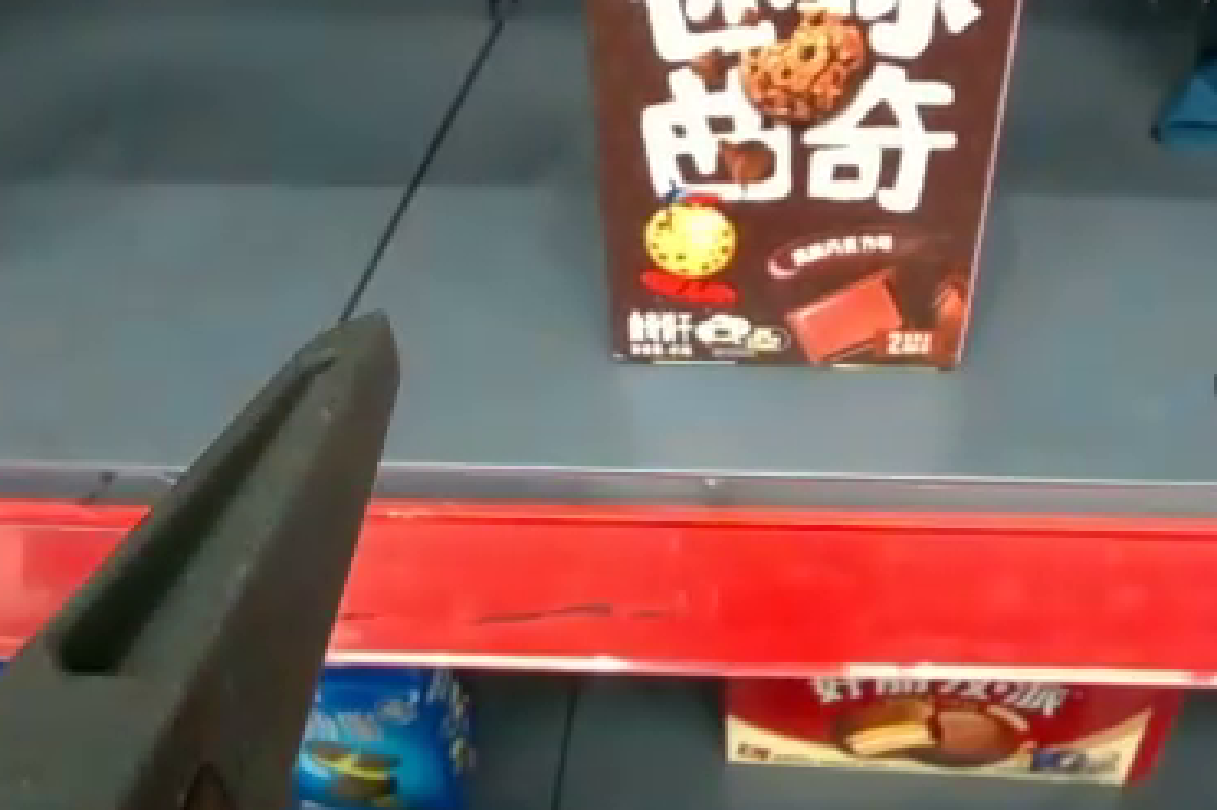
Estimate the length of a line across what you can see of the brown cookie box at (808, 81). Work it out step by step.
Actual size ≈ 9.6 cm
Edge pixels: (595, 81), (1005, 81)
Size in pixels = 1005 - 595 = 410 px
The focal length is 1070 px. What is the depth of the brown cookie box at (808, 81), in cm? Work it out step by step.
Depth = focal length × actual size / size in pixels = 1070 × 9.6 / 410 = 25.1 cm
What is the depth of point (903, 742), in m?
0.622
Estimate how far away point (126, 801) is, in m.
0.066
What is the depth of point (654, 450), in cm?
26.5
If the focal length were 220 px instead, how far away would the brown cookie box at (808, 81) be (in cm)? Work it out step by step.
Depth = focal length × actual size / size in pixels = 220 × 9.6 / 410 = 5.2 cm
